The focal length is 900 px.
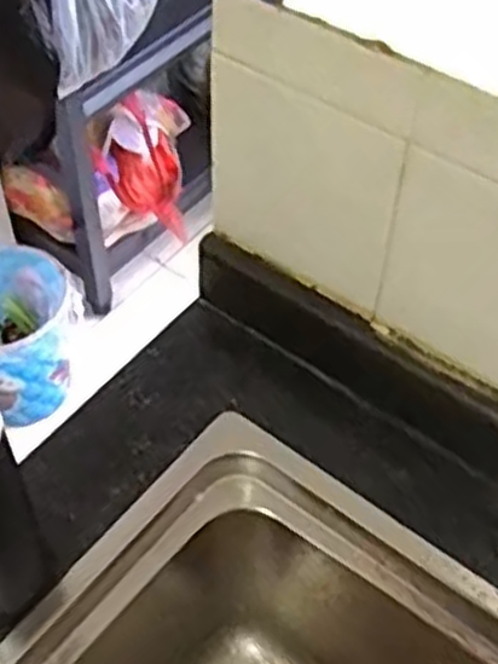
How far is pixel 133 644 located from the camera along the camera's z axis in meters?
0.592

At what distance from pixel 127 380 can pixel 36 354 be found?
0.766 meters

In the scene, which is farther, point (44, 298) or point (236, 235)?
point (44, 298)

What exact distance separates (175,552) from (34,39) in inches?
32.00

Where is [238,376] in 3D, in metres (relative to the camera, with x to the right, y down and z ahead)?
(-0.008, 0.033, 0.656)

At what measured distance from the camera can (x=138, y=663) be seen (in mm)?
614

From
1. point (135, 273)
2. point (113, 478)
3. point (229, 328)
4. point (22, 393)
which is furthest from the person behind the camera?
point (135, 273)

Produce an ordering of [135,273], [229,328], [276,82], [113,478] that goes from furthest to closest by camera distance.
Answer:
[135,273] > [229,328] > [113,478] > [276,82]

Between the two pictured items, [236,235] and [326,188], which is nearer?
[326,188]

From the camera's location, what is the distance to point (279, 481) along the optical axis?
0.600 metres

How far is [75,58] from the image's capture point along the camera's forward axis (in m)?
1.168

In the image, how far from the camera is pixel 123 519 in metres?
0.569

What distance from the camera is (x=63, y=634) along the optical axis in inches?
21.07

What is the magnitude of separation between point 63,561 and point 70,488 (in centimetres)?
5.9

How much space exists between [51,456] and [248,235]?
0.677ft

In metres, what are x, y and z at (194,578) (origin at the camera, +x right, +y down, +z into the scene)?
(-0.037, 0.167, 0.605)

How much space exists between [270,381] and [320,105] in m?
0.212

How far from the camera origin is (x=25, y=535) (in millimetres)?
547

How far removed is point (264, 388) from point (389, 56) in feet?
0.877

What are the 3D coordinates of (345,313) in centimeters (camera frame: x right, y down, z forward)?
(6.5, -1.2, 61.4)

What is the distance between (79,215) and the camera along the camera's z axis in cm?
149.5

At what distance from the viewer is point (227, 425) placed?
0.613 metres

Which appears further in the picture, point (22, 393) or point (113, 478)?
point (22, 393)
